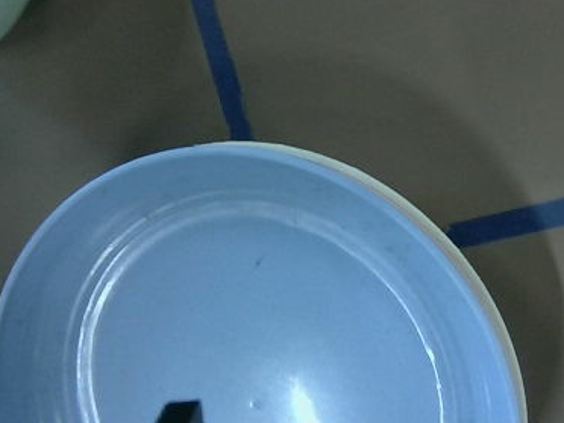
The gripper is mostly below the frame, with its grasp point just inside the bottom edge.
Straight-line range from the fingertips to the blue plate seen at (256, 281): 5.1 inches.
